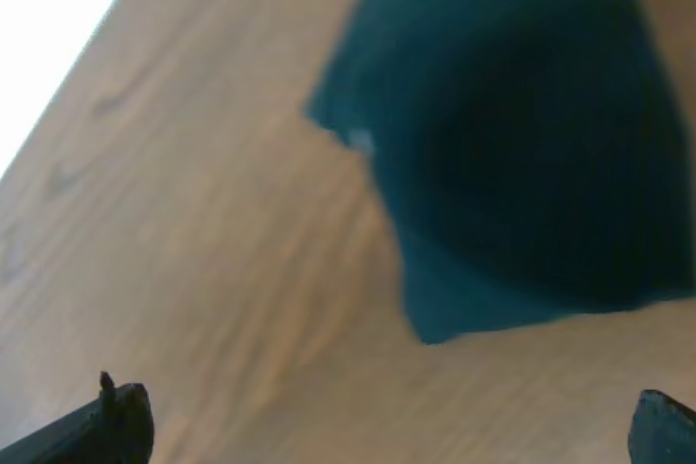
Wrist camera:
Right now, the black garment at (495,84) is 16.0 centimetres from the gripper tips.
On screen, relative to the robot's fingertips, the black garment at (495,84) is higher.
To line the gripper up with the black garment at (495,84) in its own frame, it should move 4.3 centimetres right and 4.2 centimetres up.
